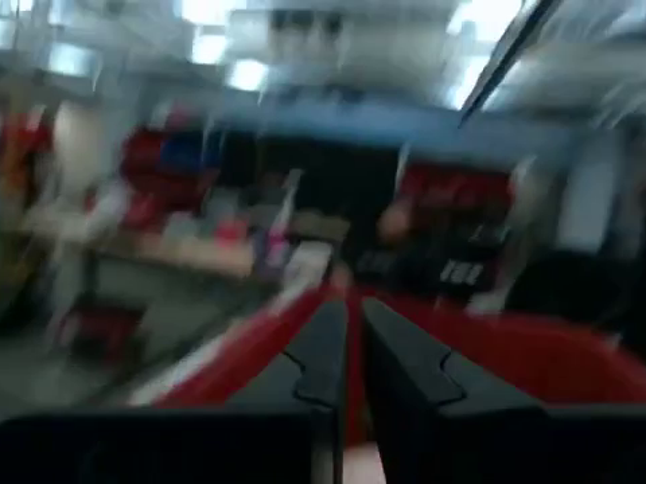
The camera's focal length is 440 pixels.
the spot at pixel <65, 336> distance from viewpoint: 2.66 m
the spot at pixel <93, 227> distance from viewpoint: 2.57 m
the spot at pixel <576, 378> distance from viewpoint: 0.55 m
the spot at pixel <27, 351> distance from viewpoint: 2.52 m
the spot at pixel <493, 202> distance from viewpoint: 3.10 m
the spot at pixel <8, 225> distance from viewpoint: 2.72 m
